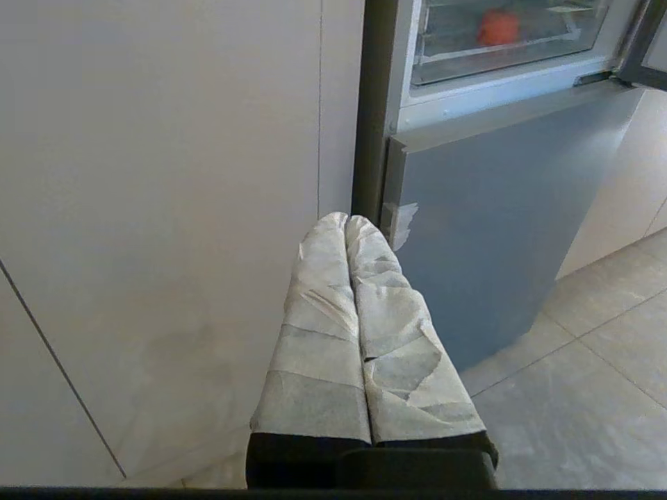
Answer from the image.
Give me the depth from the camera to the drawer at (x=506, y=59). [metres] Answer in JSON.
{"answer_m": 0.844}

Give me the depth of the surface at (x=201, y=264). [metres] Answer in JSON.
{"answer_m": 0.677}

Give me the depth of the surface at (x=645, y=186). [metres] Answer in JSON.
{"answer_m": 1.427}

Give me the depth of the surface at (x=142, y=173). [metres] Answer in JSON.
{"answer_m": 0.548}

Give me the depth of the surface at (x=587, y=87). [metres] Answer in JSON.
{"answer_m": 0.920}

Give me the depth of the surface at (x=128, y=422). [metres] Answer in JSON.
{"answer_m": 0.766}

